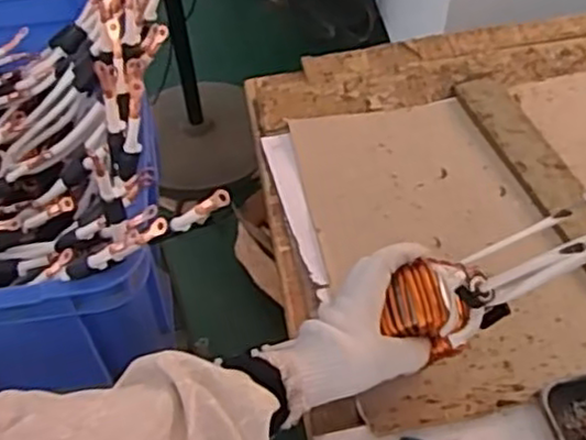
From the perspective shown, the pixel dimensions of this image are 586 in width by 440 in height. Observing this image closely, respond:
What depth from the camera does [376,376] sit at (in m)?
0.556

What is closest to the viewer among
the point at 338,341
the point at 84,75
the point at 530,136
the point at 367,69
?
the point at 338,341

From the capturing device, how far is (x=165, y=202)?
1.887 m

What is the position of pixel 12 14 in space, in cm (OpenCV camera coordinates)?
(-32.6, -23.7, 86.0)

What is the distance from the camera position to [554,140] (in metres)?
0.852

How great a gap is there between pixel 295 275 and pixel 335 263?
0.044 meters

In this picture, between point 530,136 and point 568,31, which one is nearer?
point 530,136

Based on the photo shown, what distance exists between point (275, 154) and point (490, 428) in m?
0.391

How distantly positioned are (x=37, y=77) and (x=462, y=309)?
0.538m

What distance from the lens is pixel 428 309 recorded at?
58.0 centimetres

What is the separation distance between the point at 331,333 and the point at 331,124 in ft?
1.179

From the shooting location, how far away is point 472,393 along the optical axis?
0.631 m

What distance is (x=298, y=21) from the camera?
235.3cm

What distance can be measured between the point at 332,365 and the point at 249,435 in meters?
0.098

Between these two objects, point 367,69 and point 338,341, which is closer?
point 338,341

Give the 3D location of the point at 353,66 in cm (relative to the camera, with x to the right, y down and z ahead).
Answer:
(7.5, -19.0, 93.0)

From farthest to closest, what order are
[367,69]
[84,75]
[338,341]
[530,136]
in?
[367,69] → [530,136] → [84,75] → [338,341]

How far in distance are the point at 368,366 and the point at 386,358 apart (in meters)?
0.017

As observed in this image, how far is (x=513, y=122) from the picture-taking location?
2.788 feet

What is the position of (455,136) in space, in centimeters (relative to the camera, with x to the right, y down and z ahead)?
(18.6, -9.4, 85.1)

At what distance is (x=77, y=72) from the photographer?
76.1 centimetres

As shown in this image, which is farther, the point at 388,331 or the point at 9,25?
the point at 9,25

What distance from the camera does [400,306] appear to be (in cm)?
58.5
